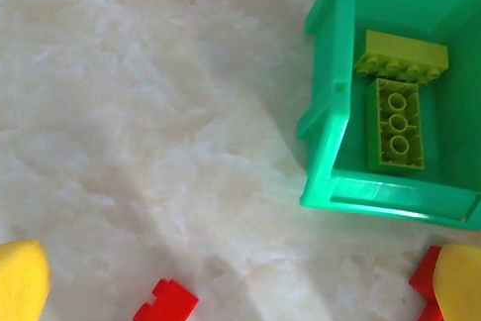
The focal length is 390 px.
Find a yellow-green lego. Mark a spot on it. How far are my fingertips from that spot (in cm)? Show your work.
Where the fingertips would meet: at (242, 263), depth ≈ 9.4 cm
Yellow-green lego: at (402, 58), depth ≈ 27.9 cm
Ahead = object depth − fingertip depth = 27.9 − 9.4 = 18.5 cm
Right of the fingertips ≈ 11.7 cm
Down from the fingertips ≈ -7.9 cm
Straight-line distance = √(ahead² + right² + down²) = √(18.5² + 11.7² + (-7.9)²) = 23.3 cm
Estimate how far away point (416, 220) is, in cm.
24.6
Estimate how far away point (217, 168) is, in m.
0.27
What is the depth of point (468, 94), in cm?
26.7
